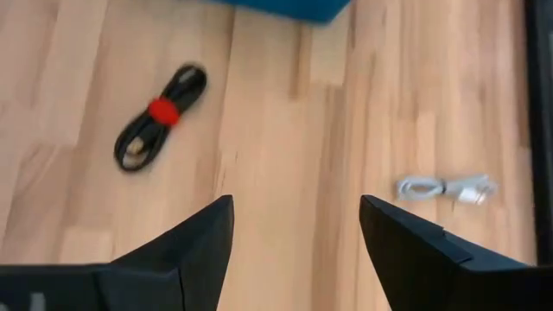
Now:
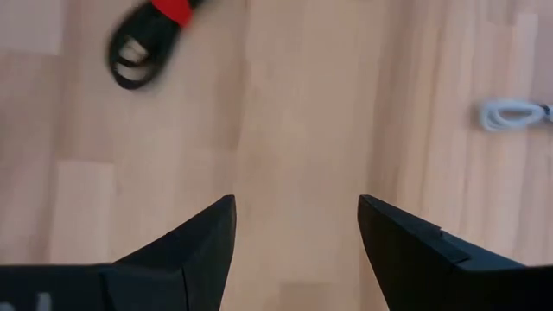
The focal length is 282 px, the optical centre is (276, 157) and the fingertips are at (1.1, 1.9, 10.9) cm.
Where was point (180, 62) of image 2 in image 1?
[169, 151]
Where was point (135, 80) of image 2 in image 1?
[134, 166]
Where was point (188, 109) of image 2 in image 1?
[174, 187]
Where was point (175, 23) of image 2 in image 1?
[166, 125]
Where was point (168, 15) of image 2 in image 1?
[161, 121]
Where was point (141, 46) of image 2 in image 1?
[141, 141]
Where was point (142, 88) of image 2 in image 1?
[139, 172]
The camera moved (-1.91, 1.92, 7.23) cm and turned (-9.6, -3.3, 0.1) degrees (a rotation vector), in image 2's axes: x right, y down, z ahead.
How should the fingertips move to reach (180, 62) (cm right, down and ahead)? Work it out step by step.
Same point in image 1: (169, 151)
Lens distortion: small
Corrected for the turn = (169, 151) rotated by (9.6, 3.3, -0.1) degrees = (185, 104)
Disparity in y = 104 - 62 = 42 px
Pixels from centre = 104 - 157 = -53 px
Depth = (focal length × move down - pixels from centre × move ahead) / disparity = (282 × 1.92 - (-53) × 7.23) / 42 = (541.44 - (-383.19)) / 42 = 924.63 / 42 = 22.0 cm
Right of the camera = (x - centre x) × depth / focal length = (180 - 276) × 22.0 / 282 = -7.5 cm
Down from the camera = (y - centre y) × depth / focal length = (62 - 157) × 22.0 / 282 = -7.4 cm
Offset = (right, down, depth) - fingertips = (-7.5, -7.4, 22.0) - (1.1, 1.9, 10.9) = (-8.6, -9.3, 11.1) cm
Would closing now pinch that exact spot? no
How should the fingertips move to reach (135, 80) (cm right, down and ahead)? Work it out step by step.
Same point in image 1: (134, 166)
Lens distortion: small
Corrected for the turn = (134, 166) rotated by (9.6, 3.3, -0.1) degrees = (153, 119)
Disparity in y = 119 - 80 = 39 px
Pixels from centre = 119 - 157 = -38 px
Depth = (focal length × move down - pixels from centre × move ahead) / disparity = (282 × 1.92 - (-38) × 7.23) / 39 = (541.44 - (-274.74)) / 39 = 816.18 / 39 = 20.9 cm
Right of the camera ≈ -10.6 cm
Down from the camera ≈ -5.7 cm
Offset = (right, down, depth) - fingertips = (-10.6, -5.7, 20.9) - (1.1, 1.9, 10.9) = (-11.7, -7.6, 10.0) cm
Would closing now pinch that exact spot? no
